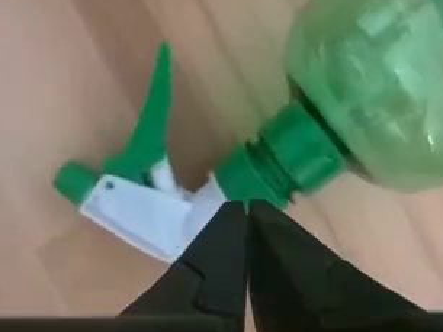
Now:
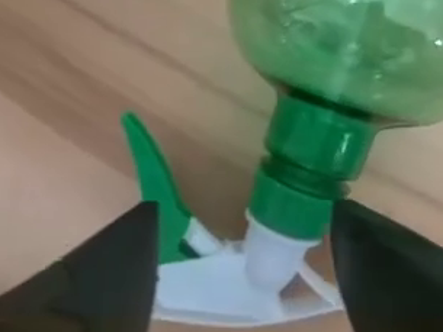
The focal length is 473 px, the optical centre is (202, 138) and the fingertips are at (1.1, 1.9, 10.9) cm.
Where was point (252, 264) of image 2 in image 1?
[194, 216]
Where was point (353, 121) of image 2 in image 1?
[335, 150]
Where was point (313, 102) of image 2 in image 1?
[315, 117]
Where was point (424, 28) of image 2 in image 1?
[426, 121]
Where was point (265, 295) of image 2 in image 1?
[185, 241]
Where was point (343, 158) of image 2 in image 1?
[310, 174]
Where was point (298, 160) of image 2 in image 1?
[276, 155]
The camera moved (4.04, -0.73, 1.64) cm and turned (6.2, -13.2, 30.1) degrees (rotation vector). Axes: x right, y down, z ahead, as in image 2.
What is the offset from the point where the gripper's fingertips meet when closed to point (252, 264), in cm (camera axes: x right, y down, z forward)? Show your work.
Same point in image 1: (194, 216)
Lens distortion: small
Without the rotation = (194, 216) rotated by (-6.2, 13.2, -30.1) degrees = (358, 235)
Parallax in x = 358 − 252 = 106 px
Pixels from centre = 358 − 202 = 156 px
Depth = (focal length × move right − pixels from centre × move ahead) / parallax = (473 × 4.04 − 156 × 1.64) / 106 = (1910.92 − 255.84) / 106 = 1655.08 / 106 = 15.6 cm
Right of the camera = (x − centre x) × depth / focal length = (252 − 202) × 15.6 / 473 = 1.6 cm
Down from the camera = (y − centre y) × depth / focal length = (264 − 138) × 15.6 / 473 = 4.2 cm
Offset = (right, down, depth) − fingertips = (1.6, 4.2, 15.6) − (1.1, 1.9, 10.9) = (0.5, 2.3, 4.7) cm
Is that point where the fingertips would close? no
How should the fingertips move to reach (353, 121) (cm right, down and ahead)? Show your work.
Same point in image 1: (335, 150)
Lens distortion: small
Without the rotation = (335, 150) rotated by (-6.2, 13.2, -30.1) degrees = (458, 98)
Parallax in x = 458 − 353 = 105 px
Pixels from centre = 458 − 202 = 256 px
Depth = (focal length × move right − pixels from centre × move ahead) / parallax = (473 × 4.04 − 256 × 1.64) / 105 = (1910.92 − 419.84) / 105 = 1491.08 / 105 = 14.2 cm
Right of the camera = (x − centre x) × depth / focal length = (353 − 202) × 14.2 / 473 = 4.5 cm
Down from the camera = (y − centre y) × depth / focal length = (121 − 138) × 14.2 / 473 = -0.5 cm
Offset = (right, down, depth) − fingertips = (4.5, -0.5, 14.2) − (1.1, 1.9, 10.9) = (3.4, -2.4, 3.3) cm
Is that point where the fingertips would close? no
